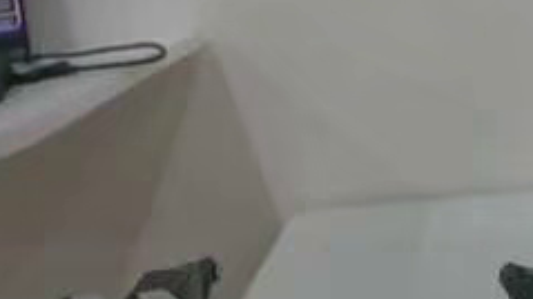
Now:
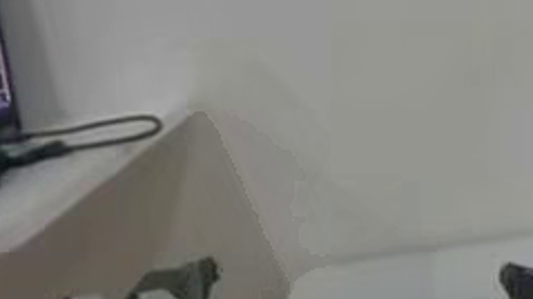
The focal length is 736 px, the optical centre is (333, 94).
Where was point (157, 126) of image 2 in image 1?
[161, 52]
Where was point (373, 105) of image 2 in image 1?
[376, 51]
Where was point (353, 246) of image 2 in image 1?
[347, 189]
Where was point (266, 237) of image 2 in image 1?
[263, 174]
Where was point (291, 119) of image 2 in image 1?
[294, 59]
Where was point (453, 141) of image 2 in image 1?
[453, 92]
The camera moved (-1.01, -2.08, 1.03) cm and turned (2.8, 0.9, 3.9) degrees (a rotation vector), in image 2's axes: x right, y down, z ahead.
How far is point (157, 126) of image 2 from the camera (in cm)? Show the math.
Same point in image 1: (161, 52)
Lens distortion: small
Without the rotation = (161, 52) rotated by (-2.8, -0.9, -3.9) degrees = (148, 100)
Disparity in y = 100 - 126 = -26 px
Pixels from centre = 100 - 94 = 6 px
Depth = (focal length * move down - pixels from centre * move ahead) / disparity = (736 * (-2.08) - 6 * 1.03) / (-26) = (-1530.88 - 6.18) / (-26) = -1537.06 / (-26) = 59.1 cm
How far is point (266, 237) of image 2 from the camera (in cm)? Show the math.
Same point in image 1: (263, 174)
Lens distortion: small
Without the rotation = (263, 174) rotated by (-2.8, -0.9, -3.9) degrees = (258, 216)
Disparity in y = 216 - 237 = -21 px
Pixels from centre = 216 - 94 = 122 px
Depth = (focal length * move down - pixels from centre * move ahead) / disparity = (736 * (-2.08) - 122 * 1.03) / (-21) = (-1530.88 - 125.66) / (-21) = -1656.54 / (-21) = 78.9 cm
